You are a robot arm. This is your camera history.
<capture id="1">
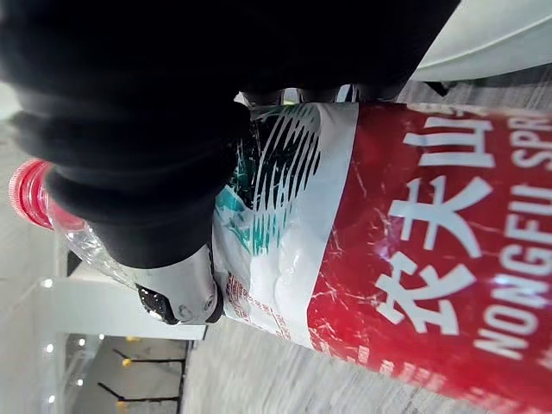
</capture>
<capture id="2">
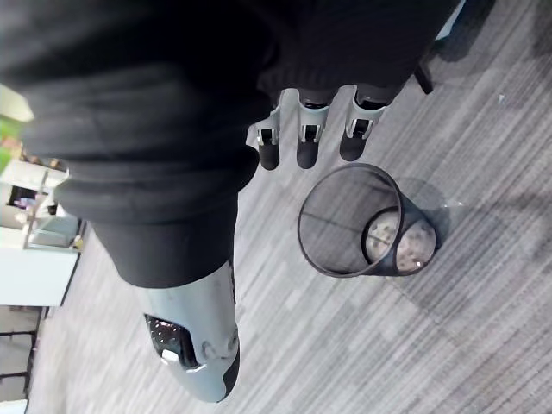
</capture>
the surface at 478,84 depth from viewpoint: 59 cm.
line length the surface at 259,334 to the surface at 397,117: 83 cm.
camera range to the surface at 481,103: 58 cm.
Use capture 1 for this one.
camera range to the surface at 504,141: 6 cm.
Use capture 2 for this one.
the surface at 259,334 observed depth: 93 cm.
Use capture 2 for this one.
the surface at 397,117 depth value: 73 cm.
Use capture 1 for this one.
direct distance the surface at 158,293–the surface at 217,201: 3 cm.
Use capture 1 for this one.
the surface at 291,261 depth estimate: 7 cm.
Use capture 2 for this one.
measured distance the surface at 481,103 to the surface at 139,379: 196 cm.
